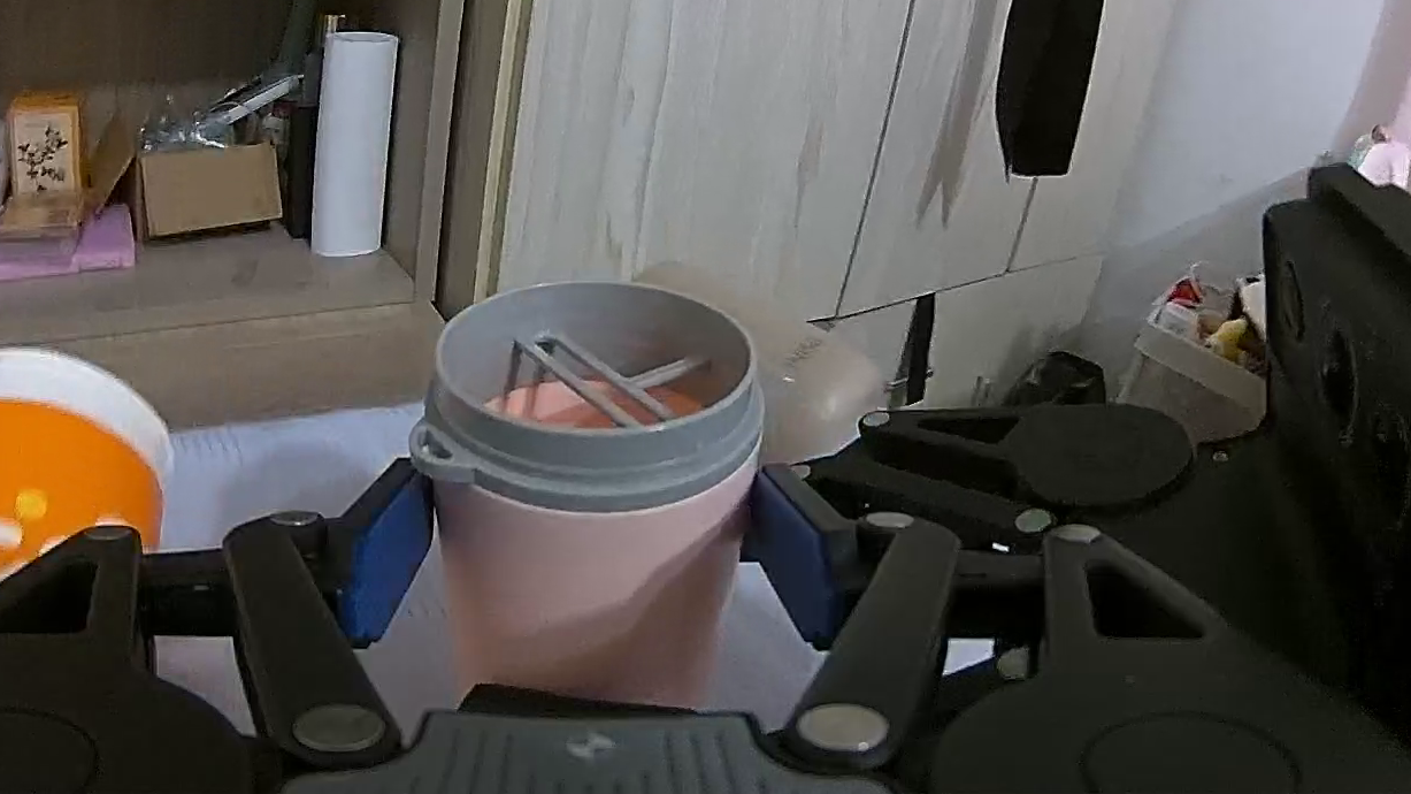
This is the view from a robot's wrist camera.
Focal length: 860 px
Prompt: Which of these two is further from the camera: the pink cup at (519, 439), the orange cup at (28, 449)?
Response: The orange cup.

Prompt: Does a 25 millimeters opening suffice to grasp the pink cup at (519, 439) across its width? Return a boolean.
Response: False

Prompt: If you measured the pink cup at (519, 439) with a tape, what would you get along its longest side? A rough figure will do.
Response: 73 millimeters.

